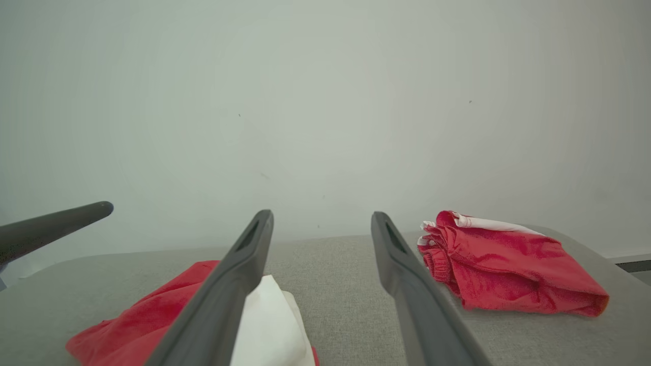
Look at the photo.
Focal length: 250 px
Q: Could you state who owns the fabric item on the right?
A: The photo does not indicate who owns it.
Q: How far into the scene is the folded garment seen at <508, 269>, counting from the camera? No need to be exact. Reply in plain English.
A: The folded garment seen at <508, 269> sits 25 centimeters from the camera.
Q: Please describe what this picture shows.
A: The picture shows dark gripper fingers above a grey surface on which red and white fabric items lie, with a plain pale wall behind them.
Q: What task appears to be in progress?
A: The robot appears to be handling or folding fabric items, although the exact task is not certain.
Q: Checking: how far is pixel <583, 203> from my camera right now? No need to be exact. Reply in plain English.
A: Along the camera's viewing axis, pixel <583, 203> is 62 centimeters out.
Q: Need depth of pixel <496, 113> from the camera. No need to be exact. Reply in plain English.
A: The camera is separated from pixel <496, 113> by 58 centimeters.
